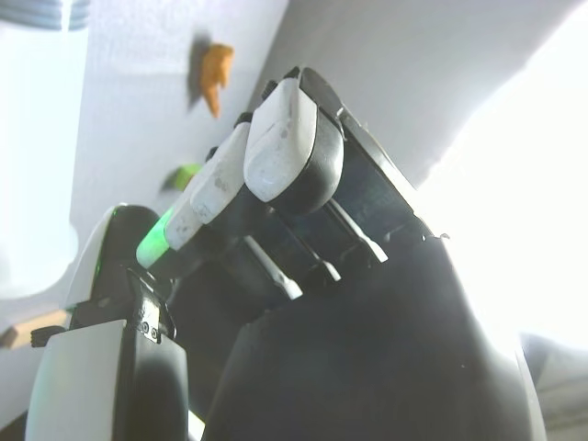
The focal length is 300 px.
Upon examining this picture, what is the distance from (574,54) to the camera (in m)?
0.39

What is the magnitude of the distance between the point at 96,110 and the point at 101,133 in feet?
0.08

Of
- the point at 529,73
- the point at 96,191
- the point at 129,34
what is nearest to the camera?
the point at 129,34

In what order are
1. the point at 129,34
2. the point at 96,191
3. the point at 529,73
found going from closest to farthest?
the point at 129,34, the point at 96,191, the point at 529,73

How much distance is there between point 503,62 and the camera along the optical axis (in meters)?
0.41

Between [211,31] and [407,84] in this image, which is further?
[407,84]

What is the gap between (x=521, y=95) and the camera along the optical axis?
0.43 meters

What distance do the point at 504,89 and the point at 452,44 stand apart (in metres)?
0.10

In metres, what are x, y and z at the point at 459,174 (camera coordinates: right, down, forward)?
(0.265, -0.098, 0.532)

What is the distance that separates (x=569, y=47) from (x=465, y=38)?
133 millimetres

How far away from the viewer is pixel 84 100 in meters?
0.22

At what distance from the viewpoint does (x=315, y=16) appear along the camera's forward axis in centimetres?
44.8

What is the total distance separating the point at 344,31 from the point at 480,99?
23.2cm

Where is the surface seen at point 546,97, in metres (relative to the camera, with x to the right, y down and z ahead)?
(0.341, -0.190, 0.426)

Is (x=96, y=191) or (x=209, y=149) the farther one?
(x=209, y=149)

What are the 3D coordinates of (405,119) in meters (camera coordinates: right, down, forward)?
(0.158, -0.183, 0.501)

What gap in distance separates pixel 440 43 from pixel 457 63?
0.04 m

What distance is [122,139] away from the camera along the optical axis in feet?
0.93

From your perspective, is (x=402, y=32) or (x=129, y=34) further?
(x=402, y=32)

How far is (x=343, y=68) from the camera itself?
1.589 feet

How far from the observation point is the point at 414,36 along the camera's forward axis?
1.399ft

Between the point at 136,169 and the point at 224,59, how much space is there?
0.500 ft

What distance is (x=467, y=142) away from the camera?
19.45 inches
